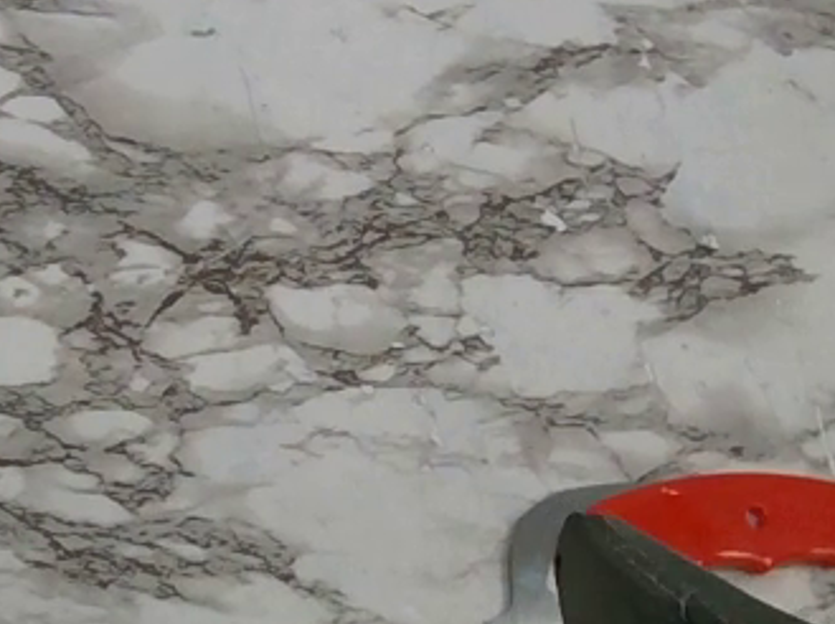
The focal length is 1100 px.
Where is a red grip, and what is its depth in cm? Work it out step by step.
Position in the image: (749, 521)
Endpoints: (763, 473), (763, 572)
Apparent size = 572 - 473 = 99 px
Physical size ≈ 2.9 cm
Distance = focal length · physical size / apparent size = 1100 · 2.9 / 99 = 32.2 cm
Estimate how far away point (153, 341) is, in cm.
30.1
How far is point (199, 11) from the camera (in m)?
0.356
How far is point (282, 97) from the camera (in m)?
0.347
